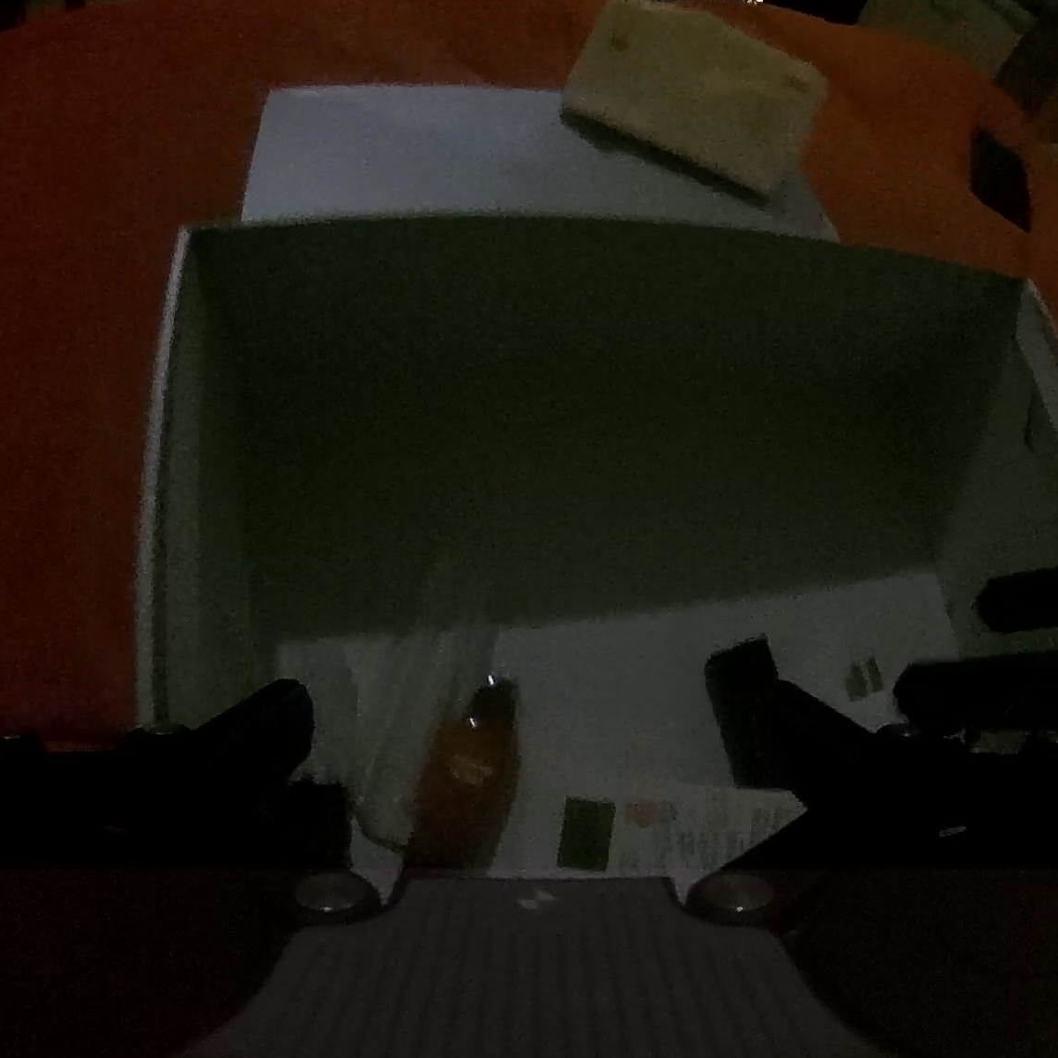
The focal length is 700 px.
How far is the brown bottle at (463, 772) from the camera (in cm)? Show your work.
Physical span ~ 3.4 cm
Opposite edges: (423, 766), (515, 780)
Span in pixels = sqrt((515 - 423)**2 + (780 - 766)**2) = 93 px
Distance = focal length * physical span / span in pixels = 700 * 3.4 / 93 = 25.6 cm
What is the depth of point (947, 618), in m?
0.319
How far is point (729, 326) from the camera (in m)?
0.274
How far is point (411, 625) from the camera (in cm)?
27.0
